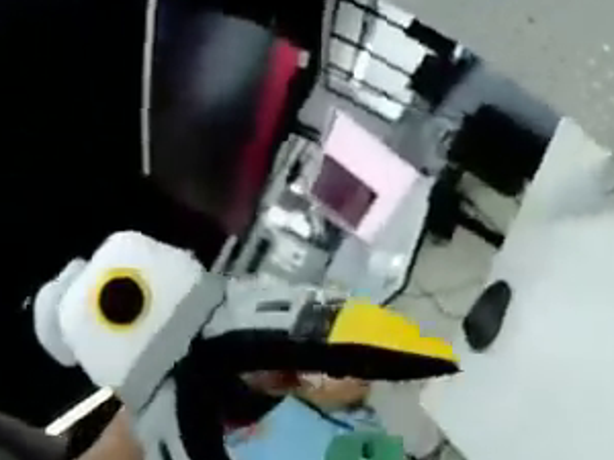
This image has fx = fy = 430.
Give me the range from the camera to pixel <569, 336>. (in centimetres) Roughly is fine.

35 centimetres

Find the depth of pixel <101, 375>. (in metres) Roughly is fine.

0.18 metres

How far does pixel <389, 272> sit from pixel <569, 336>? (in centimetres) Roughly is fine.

45 centimetres

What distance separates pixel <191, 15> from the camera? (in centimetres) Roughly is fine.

70 centimetres

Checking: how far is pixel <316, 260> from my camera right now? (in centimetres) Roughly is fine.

593 centimetres

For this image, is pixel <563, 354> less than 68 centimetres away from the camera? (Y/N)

Y

